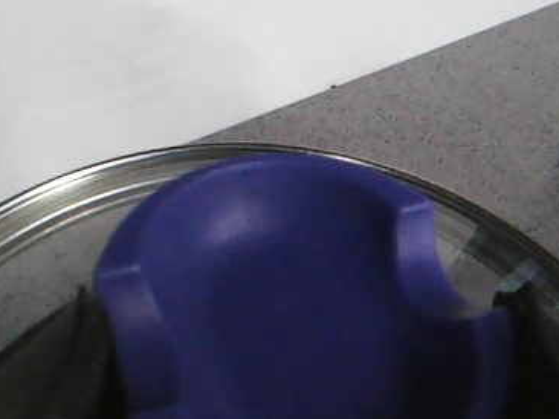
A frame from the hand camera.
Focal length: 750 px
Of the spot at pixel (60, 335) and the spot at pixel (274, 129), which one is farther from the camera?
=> the spot at pixel (274, 129)
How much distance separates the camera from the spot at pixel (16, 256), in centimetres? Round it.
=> 17 cm
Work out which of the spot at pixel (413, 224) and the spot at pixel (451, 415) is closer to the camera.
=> the spot at pixel (451, 415)
